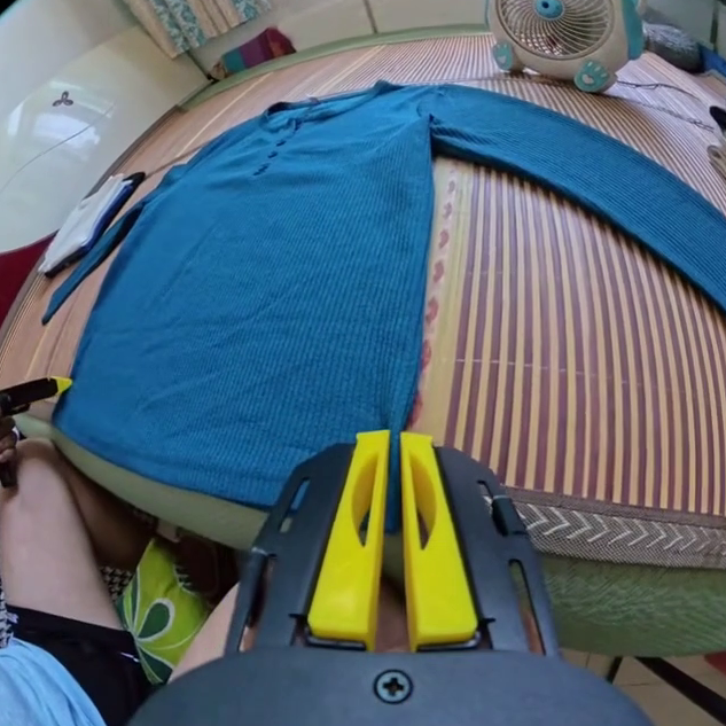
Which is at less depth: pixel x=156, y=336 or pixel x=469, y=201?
Pixel x=469, y=201, by the look of it.

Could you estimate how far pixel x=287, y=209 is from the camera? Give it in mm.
Depth: 414 mm.

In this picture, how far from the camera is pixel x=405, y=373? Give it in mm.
The camera is 247 mm from pixel x=405, y=373.

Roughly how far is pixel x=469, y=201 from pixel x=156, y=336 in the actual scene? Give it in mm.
I get 421 mm.

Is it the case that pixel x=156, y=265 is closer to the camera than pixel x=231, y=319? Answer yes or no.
no

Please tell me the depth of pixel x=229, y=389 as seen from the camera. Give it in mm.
311 mm.

